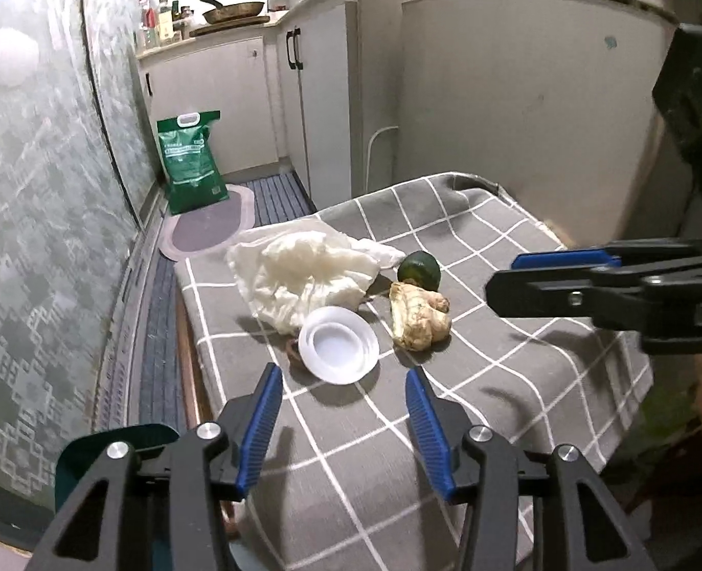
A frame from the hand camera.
**Question:** Next, the distance between the crumpled white bag @ (308,265) and the dark green fruit @ (418,268). A rough figure will do. Tell me briefly.
**Answer:** roughly 64 mm

**Question:** Let me know the depth of the crumpled white bag @ (308,265). A rough figure will do. Answer in a sentence.
**Answer:** The camera is 166 mm from the crumpled white bag @ (308,265).

**Question:** How far off is the dark green fruit @ (418,268) from whoever took this picture? A rough figure will do. Answer in a sentence.
**Answer:** It's roughly 181 mm from the lens.

**Question:** The ginger root @ (415,316) is how far from the camera? A rough figure will do. Tell me briefly.
**Answer:** Maybe 155 mm.

**Question:** Taking 450 mm as the threshold, is pixel (494,237) beyond it from the camera? True or false?
**Answer:** False

**Question:** how far is it the pale appliance @ (523,107) to the grey checked cloth @ (523,363)
A rough figure will do. Tell me briefly.
**Answer:** Roughly 237 mm in a straight line.

**Question:** distance between the ginger root @ (415,316) and the round white lid @ (339,345)? A rough figure will do. Tell me briefly.
**Answer:** Straight line: 41 mm.

